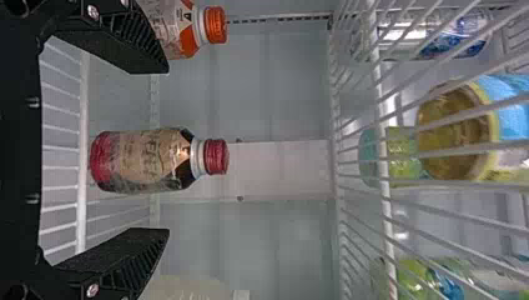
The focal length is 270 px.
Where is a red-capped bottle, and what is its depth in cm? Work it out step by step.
Pixel: (147, 160)
Edge pixels: (90, 164), (228, 156)
Size in pixels = √((228 − 90)² + (164 − 156)²) = 138 px
Physical size ≈ 13.1 cm
Depth = focal length × physical size ÷ size in pixels = 270 × 13.1 ÷ 138 = 25.6 cm
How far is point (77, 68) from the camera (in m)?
0.259
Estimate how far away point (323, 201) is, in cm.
43.8
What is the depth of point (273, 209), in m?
0.434
